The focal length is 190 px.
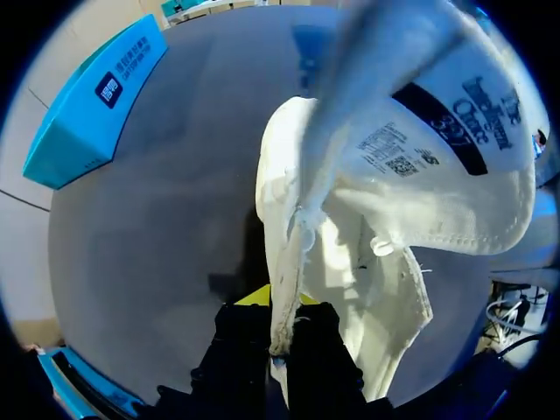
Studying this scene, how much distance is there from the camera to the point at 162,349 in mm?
145

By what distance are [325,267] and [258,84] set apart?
24.9 centimetres

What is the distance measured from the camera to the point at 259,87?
0.214 m

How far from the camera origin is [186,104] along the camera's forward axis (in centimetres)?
21.0

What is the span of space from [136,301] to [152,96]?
324 mm

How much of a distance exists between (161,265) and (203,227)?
6.7 cm

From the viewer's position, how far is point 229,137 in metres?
0.196

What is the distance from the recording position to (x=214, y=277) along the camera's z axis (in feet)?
0.543

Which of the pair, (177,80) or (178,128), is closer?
(178,128)

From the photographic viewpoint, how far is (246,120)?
7.90 inches

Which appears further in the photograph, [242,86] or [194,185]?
[242,86]

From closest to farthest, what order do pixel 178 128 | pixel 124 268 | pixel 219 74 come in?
1. pixel 124 268
2. pixel 178 128
3. pixel 219 74

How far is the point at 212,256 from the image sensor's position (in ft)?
0.556

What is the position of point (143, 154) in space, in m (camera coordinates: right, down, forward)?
(-0.184, -0.082, 0.195)

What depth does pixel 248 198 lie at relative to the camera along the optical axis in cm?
18.1

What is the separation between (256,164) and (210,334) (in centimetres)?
18.7

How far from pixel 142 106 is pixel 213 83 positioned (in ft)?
0.457

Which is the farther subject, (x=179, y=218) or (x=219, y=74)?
(x=219, y=74)

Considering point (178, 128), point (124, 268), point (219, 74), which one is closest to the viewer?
point (124, 268)

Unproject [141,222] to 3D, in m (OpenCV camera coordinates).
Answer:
(-0.163, 0.010, 0.177)

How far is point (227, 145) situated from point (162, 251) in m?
0.139

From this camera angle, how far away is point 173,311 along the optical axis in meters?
0.157

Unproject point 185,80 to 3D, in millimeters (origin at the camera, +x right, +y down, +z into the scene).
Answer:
(-159, -230, 224)
